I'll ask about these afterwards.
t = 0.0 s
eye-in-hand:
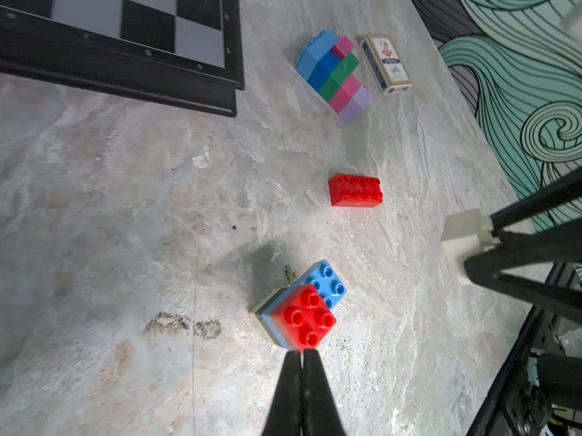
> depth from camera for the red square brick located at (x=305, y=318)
Roughly 169 mm.
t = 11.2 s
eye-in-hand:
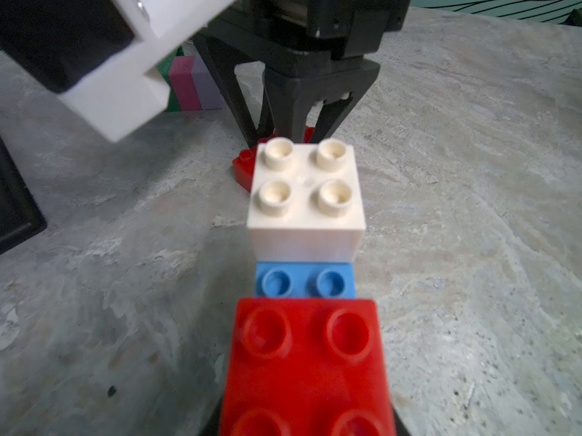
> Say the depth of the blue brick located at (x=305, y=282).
Roughly 75 mm.
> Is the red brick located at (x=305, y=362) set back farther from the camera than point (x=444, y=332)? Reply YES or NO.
NO.
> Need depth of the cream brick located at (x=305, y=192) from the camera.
Roughly 72 mm.
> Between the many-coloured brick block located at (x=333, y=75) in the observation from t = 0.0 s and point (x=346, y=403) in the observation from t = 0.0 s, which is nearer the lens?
Point (x=346, y=403) in the observation from t = 0.0 s.
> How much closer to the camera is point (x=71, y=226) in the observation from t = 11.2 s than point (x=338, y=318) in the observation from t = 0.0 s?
85 mm.
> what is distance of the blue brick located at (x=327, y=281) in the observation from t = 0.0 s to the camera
Roughly 198 mm.
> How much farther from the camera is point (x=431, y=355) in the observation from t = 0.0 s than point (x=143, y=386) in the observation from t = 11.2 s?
177 mm.
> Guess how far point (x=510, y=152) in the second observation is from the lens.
Roughly 193 mm.
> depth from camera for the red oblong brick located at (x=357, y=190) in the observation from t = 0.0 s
Roughly 282 mm.
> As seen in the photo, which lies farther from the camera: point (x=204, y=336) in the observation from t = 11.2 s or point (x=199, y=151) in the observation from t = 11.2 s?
Point (x=199, y=151) in the observation from t = 11.2 s.
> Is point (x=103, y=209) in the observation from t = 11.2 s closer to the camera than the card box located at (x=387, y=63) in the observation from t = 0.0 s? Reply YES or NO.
YES.
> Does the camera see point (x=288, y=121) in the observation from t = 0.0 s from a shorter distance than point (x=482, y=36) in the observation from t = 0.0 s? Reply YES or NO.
YES.
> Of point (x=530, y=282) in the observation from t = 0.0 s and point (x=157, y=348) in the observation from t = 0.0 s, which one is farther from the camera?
Point (x=157, y=348) in the observation from t = 0.0 s.
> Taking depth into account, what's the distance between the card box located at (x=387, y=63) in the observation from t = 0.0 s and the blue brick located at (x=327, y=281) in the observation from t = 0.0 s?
Roughly 363 mm.
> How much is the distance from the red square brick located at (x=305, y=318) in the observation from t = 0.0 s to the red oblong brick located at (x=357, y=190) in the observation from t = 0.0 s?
Roughly 162 mm.
